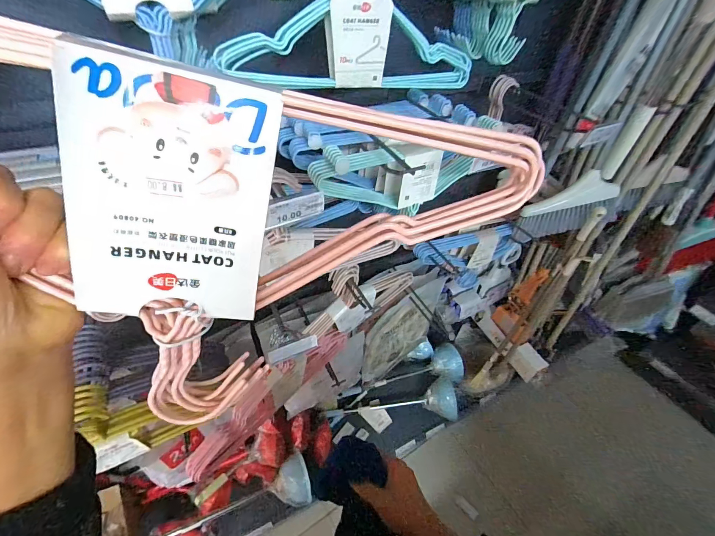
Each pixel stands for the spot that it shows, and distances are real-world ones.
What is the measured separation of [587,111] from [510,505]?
1323mm

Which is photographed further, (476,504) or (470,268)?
(476,504)

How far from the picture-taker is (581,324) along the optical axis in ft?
4.24

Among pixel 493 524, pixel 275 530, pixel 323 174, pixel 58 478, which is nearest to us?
pixel 58 478

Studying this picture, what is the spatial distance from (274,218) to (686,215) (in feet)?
4.42

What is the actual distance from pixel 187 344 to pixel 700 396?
7.415 ft

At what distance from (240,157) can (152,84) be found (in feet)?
0.15

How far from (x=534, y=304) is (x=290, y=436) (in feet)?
3.13

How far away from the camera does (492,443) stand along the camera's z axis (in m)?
1.35

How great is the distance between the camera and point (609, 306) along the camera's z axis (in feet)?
4.46

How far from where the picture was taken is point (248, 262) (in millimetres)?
199

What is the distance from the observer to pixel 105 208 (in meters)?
0.17

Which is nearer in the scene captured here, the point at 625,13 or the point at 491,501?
the point at 625,13

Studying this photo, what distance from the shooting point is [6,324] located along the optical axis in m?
0.16

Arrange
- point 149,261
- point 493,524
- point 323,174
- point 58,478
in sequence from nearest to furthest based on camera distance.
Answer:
point 149,261, point 58,478, point 323,174, point 493,524

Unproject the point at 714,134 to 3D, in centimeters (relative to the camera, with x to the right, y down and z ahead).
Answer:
(105.1, -39.4, 98.6)

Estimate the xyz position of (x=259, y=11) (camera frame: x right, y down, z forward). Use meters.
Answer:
(-0.168, -0.438, 0.569)

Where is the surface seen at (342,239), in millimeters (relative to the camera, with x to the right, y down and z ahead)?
(-10, -19, 226)

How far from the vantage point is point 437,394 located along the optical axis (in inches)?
51.85

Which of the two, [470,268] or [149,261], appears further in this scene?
[470,268]

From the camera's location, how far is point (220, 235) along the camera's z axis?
0.19 metres

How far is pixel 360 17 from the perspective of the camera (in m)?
0.49

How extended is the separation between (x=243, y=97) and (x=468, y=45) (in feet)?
2.17
